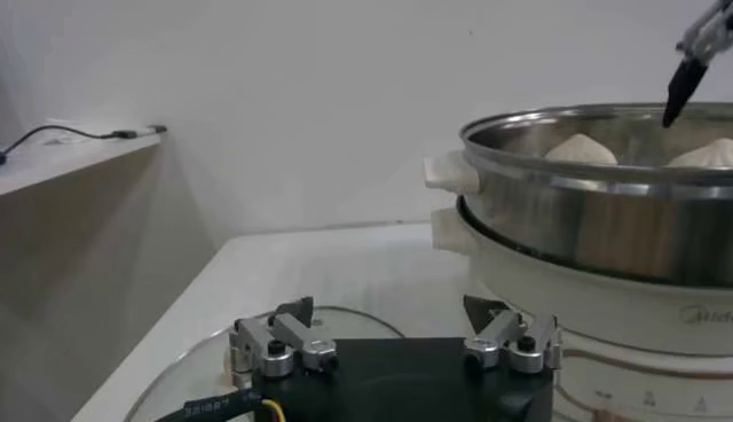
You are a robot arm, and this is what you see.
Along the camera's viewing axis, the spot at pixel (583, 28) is 60.2 centimeters out.
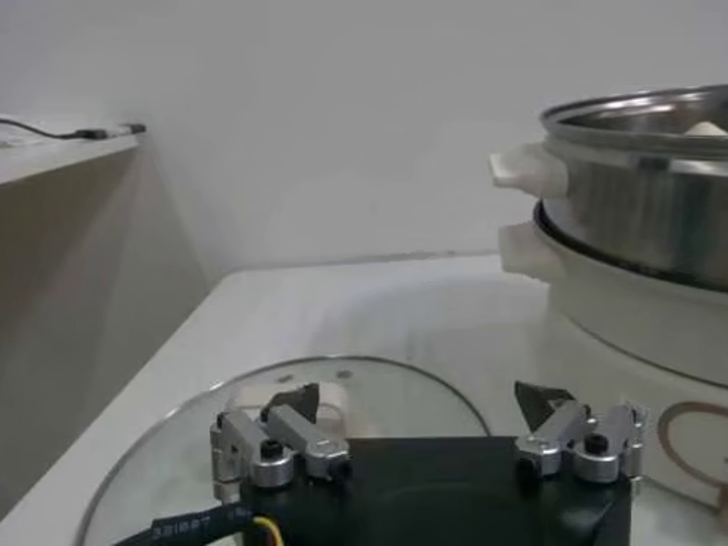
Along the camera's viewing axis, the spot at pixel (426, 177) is 67.6 centimeters out.
